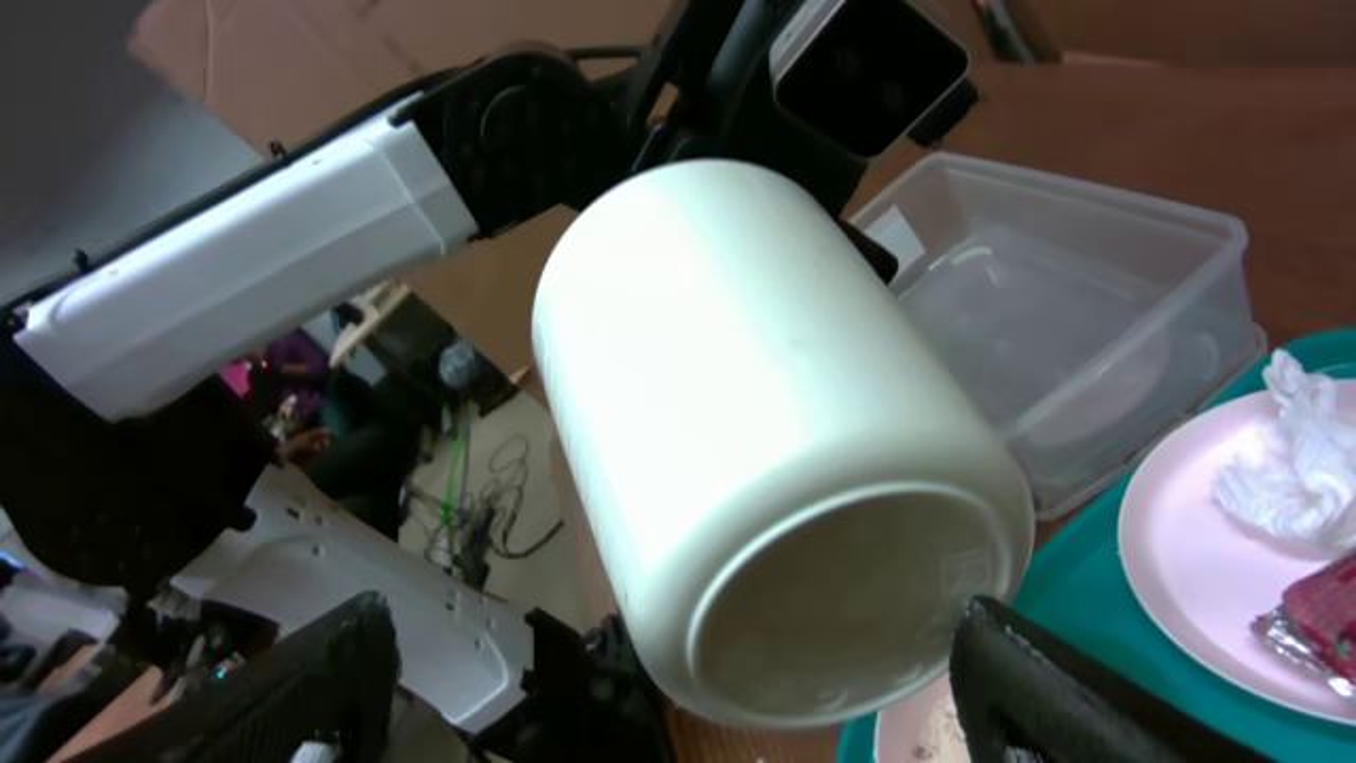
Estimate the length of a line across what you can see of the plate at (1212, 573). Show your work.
Actual size ≈ 15.4 cm
Edge pixels: (1179, 429), (1277, 702)
Apparent size = √((1277 − 1179)² + (702 − 429)²) = 290 px
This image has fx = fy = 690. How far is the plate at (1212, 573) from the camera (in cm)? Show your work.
Distance = focal length × actual size / apparent size = 690 × 15.4 / 290 = 36.6 cm
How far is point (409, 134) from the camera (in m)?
0.246
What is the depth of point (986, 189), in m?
0.583
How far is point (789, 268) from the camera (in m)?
0.108
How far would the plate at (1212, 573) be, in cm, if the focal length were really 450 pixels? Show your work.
Distance = focal length × actual size / apparent size = 450 × 15.4 / 290 = 23.9 cm
